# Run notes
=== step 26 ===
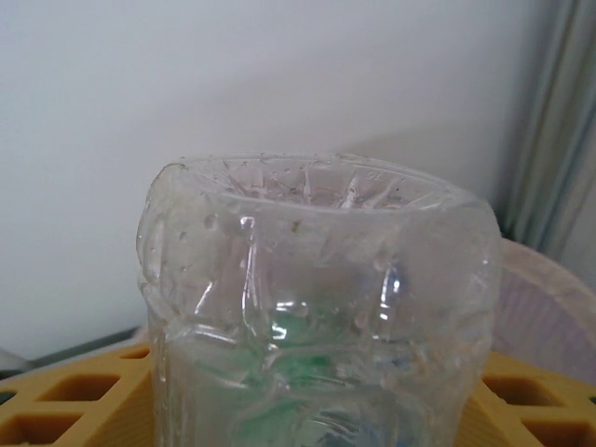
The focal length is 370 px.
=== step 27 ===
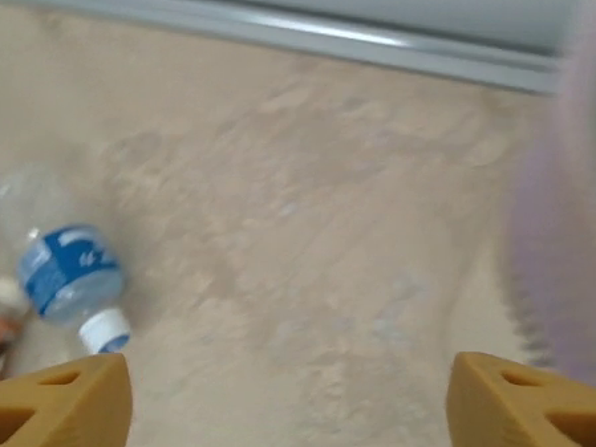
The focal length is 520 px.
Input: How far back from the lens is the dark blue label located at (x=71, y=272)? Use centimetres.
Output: Approximately 36.0 cm.
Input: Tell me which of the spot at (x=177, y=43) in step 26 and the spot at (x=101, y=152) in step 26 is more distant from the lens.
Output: The spot at (x=101, y=152) in step 26 sits farther back.
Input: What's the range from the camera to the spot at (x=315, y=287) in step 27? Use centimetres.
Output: I'd estimate 40.7 cm.
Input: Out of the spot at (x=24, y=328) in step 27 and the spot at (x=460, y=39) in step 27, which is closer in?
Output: I'd say the spot at (x=24, y=328) in step 27.
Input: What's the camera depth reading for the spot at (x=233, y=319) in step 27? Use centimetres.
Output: Looks like 40.3 cm.
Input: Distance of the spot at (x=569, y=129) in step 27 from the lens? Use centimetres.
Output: Somewhere near 10.9 cm.
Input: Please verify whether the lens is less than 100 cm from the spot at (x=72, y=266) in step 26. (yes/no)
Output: yes
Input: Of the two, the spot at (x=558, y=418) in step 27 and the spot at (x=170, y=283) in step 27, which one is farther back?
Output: The spot at (x=170, y=283) in step 27 is further away.
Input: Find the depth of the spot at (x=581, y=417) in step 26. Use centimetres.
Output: Close to 5.8 cm.
